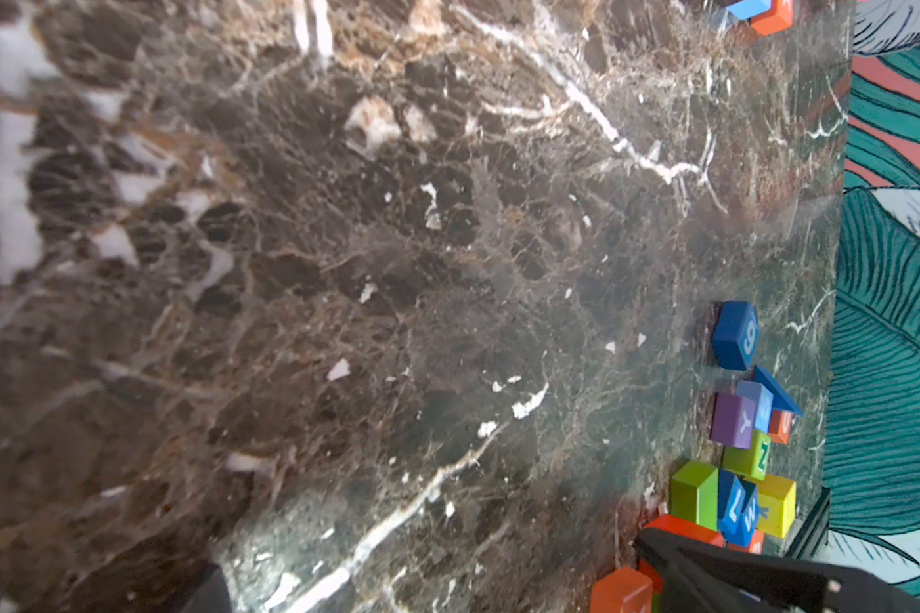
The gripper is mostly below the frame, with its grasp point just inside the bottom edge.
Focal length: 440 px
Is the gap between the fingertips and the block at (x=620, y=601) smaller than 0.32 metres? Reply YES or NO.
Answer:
YES
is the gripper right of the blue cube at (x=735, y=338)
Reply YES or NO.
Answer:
NO
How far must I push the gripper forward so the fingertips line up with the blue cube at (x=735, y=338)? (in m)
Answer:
~0.172 metres
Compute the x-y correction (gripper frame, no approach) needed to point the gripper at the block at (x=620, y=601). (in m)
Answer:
right 0.076 metres and down 0.090 metres
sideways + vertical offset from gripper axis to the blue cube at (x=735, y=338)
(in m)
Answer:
right 0.175 metres and down 0.032 metres
